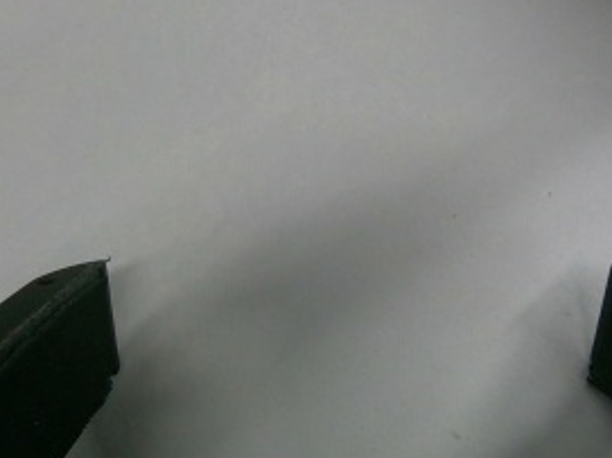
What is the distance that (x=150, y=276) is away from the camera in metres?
0.11

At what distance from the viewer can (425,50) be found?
0.14 metres

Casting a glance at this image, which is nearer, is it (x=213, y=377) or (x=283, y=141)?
(x=213, y=377)

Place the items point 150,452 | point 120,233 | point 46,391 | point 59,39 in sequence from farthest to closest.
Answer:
point 59,39
point 120,233
point 150,452
point 46,391

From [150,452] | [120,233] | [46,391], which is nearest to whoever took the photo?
[46,391]

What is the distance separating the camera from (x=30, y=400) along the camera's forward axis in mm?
61

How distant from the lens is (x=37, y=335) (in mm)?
63

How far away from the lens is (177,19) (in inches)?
5.75

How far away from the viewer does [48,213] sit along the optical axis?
0.12 metres

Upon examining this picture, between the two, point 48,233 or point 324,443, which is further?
point 48,233

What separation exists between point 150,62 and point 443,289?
0.330 ft

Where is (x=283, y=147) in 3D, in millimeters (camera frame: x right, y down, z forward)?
(-6, -21, 125)

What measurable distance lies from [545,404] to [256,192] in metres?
0.08

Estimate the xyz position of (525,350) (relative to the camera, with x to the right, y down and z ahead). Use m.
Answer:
(0.046, 0.025, 0.101)

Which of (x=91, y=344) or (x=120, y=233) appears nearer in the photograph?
(x=91, y=344)

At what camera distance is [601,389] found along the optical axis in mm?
93

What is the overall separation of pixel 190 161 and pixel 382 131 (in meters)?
0.05

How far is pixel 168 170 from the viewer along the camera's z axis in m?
0.12

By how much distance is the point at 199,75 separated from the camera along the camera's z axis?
0.14 metres

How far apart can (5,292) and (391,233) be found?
0.09 m

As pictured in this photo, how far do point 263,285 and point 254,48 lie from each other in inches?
2.83

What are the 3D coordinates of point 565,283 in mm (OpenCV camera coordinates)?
(58, 12, 107)

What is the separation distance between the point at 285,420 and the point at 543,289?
6.2 cm
